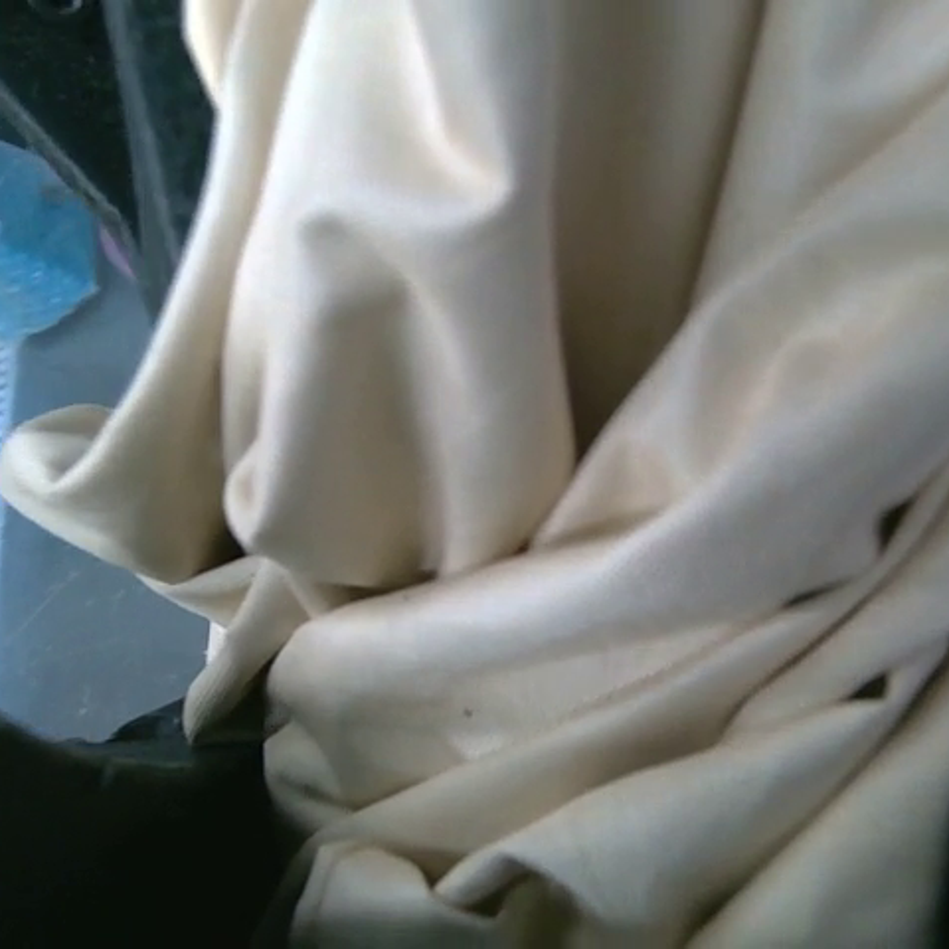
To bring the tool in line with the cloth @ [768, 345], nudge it right.
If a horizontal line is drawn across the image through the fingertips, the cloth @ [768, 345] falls above it.
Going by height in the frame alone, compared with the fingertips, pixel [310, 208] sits higher.
